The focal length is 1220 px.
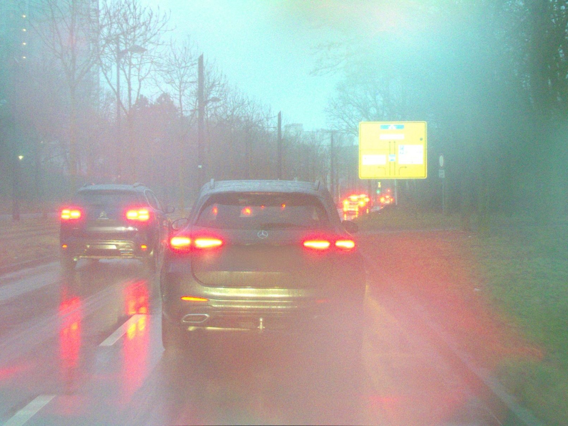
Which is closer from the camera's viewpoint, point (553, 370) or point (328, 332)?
point (553, 370)

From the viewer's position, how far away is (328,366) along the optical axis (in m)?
10.1

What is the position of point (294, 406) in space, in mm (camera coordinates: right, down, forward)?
(85, 1586, 10066)

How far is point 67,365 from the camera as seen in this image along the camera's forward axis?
10.1 meters

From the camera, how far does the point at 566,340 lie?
1134 cm

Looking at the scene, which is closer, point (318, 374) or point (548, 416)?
point (548, 416)

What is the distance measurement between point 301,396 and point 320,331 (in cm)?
55

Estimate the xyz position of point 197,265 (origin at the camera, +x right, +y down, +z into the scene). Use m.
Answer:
(-0.72, 0.43, 10.12)

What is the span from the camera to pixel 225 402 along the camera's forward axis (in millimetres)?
10032

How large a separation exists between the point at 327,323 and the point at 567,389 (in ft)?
7.47

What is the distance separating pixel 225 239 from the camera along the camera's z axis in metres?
10.2

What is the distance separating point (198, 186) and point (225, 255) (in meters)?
0.61

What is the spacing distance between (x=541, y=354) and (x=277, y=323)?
7.36 feet

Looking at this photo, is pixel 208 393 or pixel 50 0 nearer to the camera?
pixel 208 393

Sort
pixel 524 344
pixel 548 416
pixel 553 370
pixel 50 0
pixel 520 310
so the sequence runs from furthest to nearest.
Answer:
1. pixel 50 0
2. pixel 520 310
3. pixel 524 344
4. pixel 553 370
5. pixel 548 416

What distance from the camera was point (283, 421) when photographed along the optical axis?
1006 cm

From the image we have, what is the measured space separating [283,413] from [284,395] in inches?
7.3

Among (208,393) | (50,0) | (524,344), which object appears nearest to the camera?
(208,393)

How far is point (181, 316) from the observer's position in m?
10.1

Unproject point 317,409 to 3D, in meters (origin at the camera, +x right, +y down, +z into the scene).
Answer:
(0.28, 1.60, 10.00)

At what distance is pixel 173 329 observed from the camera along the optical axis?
1007 centimetres

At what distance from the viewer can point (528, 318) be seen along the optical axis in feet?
42.9

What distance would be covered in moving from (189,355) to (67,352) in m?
1.00
